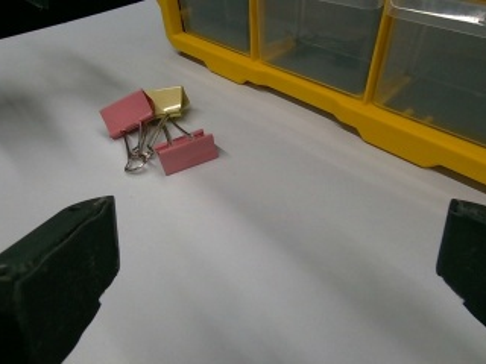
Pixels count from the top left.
the pink clip at x=184, y=152 maximum length ... 4.0 cm
the pink clip at x=184, y=152 width, estimated ... 2.3 cm
the yellow organizer at x=435, y=72 distance from viewpoint ... 20.7 cm
est. distance the yellow organizer at x=435, y=72 to the pink clip at x=184, y=152 ... 17.5 cm
